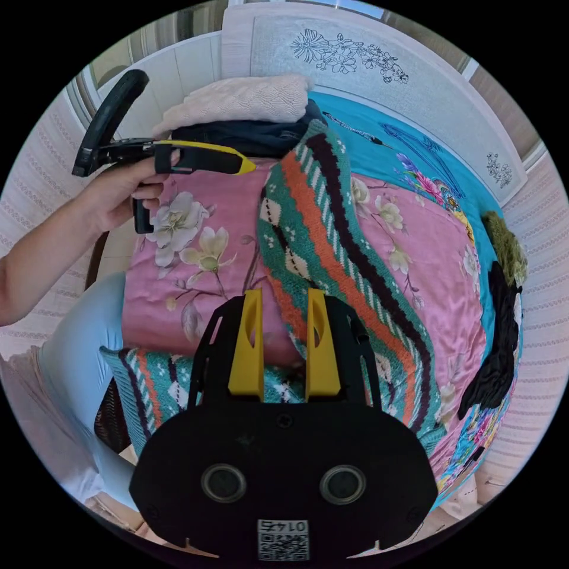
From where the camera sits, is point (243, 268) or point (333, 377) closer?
point (333, 377)

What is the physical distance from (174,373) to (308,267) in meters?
0.221

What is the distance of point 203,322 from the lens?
19.4 cm

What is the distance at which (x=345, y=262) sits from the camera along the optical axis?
226 millimetres

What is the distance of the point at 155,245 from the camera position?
0.211 meters

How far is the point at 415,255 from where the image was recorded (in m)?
0.248

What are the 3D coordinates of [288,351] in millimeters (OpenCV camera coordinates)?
(4, 74, 195)

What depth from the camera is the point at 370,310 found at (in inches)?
8.38

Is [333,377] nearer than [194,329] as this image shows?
Yes

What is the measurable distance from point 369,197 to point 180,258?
346 mm

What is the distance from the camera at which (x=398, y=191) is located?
0.283m

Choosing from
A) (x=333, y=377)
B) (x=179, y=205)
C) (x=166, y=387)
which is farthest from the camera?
(x=179, y=205)

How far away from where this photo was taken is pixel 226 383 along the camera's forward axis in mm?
61

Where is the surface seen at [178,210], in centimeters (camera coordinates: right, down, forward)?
(-17.6, -13.3, 22.3)

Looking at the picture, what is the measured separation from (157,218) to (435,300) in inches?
20.40

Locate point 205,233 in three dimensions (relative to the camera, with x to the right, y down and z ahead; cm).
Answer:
(-11.6, -8.2, 21.6)

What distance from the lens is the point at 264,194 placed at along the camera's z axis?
0.235 metres

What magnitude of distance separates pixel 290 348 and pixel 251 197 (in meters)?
0.226

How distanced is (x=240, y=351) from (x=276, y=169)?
289 millimetres

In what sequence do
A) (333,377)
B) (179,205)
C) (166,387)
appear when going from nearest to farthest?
(333,377)
(166,387)
(179,205)

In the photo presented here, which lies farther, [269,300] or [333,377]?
[269,300]

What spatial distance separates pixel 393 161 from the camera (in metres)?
0.320

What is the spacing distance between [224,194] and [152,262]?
157mm
